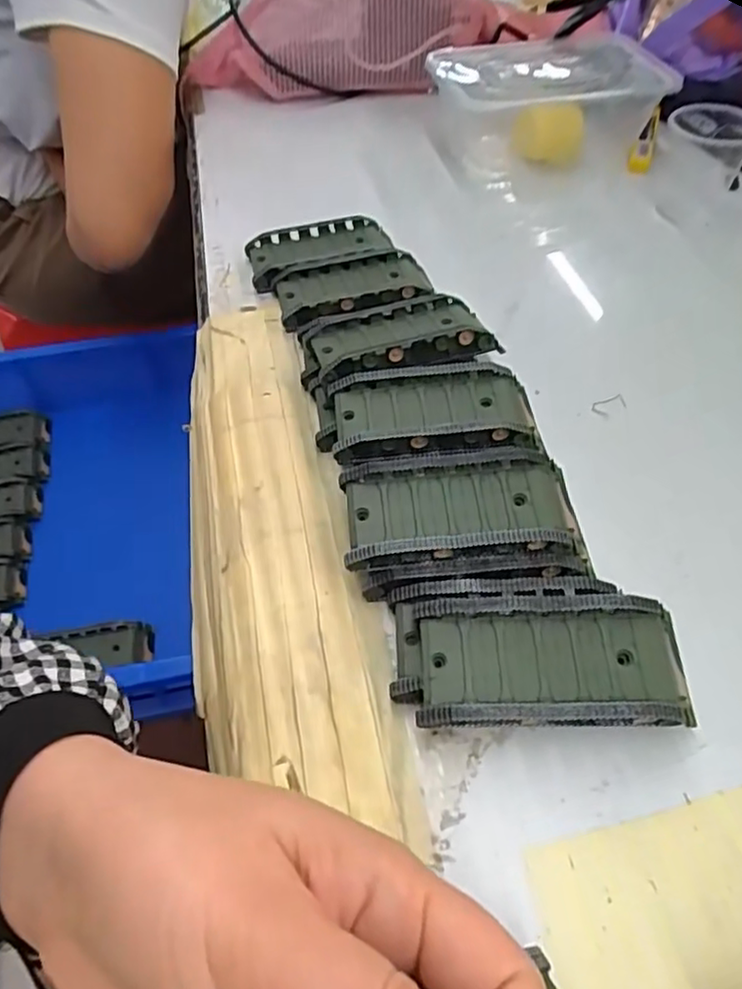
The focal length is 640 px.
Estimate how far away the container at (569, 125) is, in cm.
51.5
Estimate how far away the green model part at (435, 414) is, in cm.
31.0
